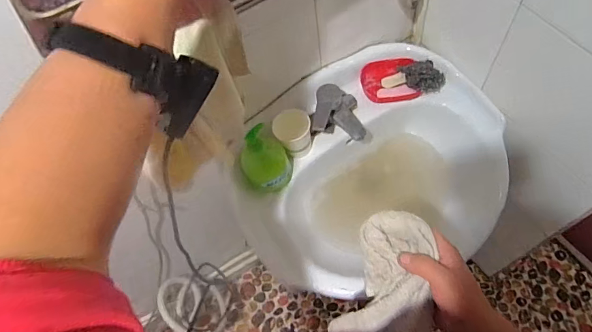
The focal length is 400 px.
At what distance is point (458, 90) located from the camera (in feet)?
2.68

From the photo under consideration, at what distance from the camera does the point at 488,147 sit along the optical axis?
0.79 metres

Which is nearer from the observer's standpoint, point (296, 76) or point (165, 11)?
point (165, 11)

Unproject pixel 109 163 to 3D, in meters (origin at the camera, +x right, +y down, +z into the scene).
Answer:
(-0.119, -0.002, 0.281)

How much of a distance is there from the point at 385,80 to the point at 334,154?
211 mm

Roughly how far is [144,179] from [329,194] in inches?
15.53

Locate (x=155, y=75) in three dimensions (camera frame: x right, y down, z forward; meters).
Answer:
(-0.099, -0.065, 0.305)

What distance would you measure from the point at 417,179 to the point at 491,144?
181mm

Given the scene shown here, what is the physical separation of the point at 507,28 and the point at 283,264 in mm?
605

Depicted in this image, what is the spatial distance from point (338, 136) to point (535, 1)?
1.437 ft

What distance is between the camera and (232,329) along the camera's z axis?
141.0 centimetres

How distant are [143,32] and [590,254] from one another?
5.420 feet

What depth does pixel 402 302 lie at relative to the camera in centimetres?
41.4

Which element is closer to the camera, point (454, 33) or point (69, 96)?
point (69, 96)

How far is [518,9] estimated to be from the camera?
0.65m

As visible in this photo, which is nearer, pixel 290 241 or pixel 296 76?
pixel 290 241

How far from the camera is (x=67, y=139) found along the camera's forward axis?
0.859ft

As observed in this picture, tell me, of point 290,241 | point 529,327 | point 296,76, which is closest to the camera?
point 290,241

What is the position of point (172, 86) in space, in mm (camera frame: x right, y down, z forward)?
(-99, -65, 345)

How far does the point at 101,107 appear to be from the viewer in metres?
0.28

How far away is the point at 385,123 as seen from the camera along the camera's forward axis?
906 mm

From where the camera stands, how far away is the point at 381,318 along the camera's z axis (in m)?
0.42

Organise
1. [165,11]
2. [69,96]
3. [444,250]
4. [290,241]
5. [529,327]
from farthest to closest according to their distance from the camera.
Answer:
1. [529,327]
2. [290,241]
3. [444,250]
4. [165,11]
5. [69,96]
